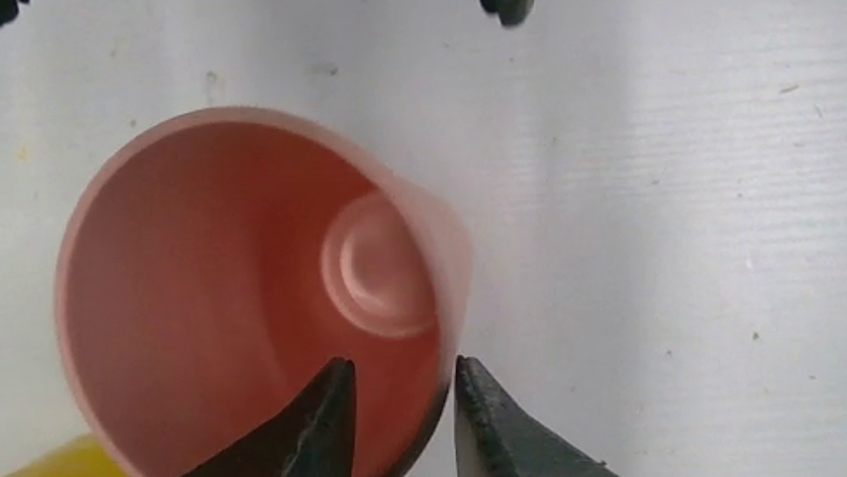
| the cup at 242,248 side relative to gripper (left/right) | Left |
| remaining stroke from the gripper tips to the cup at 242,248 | 0.057 m |
